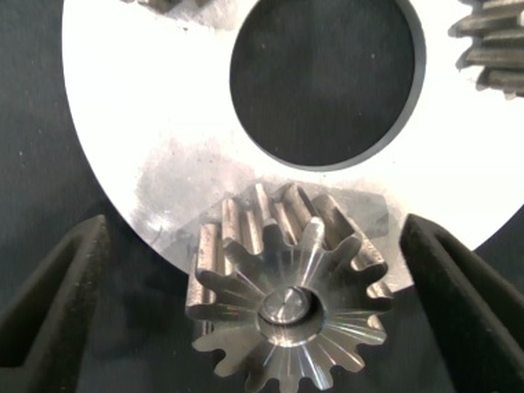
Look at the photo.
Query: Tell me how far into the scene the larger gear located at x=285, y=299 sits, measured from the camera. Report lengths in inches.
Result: 4.4 inches
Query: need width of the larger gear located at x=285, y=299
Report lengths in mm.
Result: 48 millimeters
